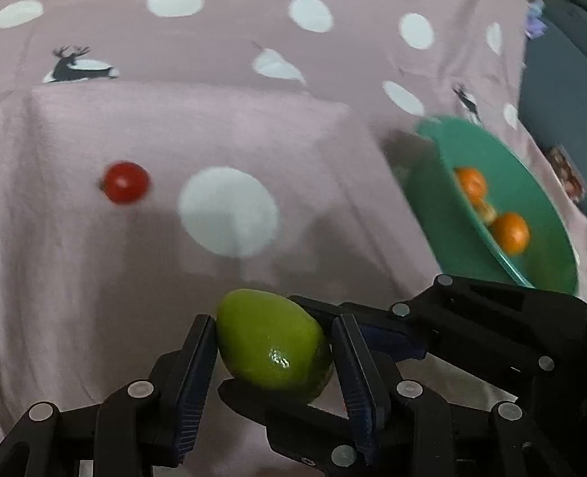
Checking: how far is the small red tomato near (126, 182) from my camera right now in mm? 189 millimetres
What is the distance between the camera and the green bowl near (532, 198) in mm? 329 millimetres
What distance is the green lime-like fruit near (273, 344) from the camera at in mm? 108 millimetres
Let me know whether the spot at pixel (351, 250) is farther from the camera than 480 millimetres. No
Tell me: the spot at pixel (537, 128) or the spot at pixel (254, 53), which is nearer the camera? The spot at pixel (254, 53)
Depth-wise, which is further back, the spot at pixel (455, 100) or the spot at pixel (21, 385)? The spot at pixel (455, 100)
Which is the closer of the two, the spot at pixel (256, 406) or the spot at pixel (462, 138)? The spot at pixel (256, 406)
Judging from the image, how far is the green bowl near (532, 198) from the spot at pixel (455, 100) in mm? 275 millimetres
